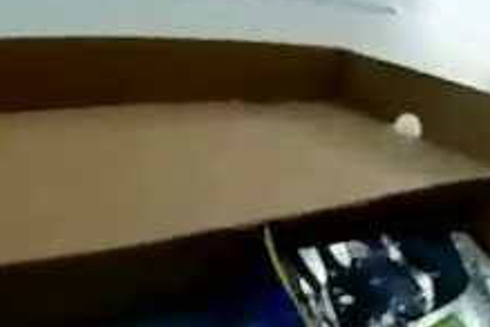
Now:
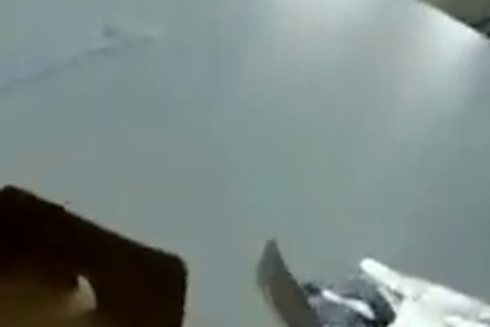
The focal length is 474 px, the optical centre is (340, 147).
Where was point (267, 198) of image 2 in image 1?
hidden
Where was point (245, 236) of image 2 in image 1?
hidden
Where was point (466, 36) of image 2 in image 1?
out of view
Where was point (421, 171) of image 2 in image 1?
out of view
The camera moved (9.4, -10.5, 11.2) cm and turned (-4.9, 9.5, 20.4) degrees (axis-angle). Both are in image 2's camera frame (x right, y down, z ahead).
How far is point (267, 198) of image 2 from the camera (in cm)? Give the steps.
Same point in image 1: hidden, so can't triangulate
Estimated depth ~ 33.1 cm
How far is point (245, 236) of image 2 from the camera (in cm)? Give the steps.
Same point in image 1: hidden, so can't triangulate
Estimated depth ~ 30.0 cm
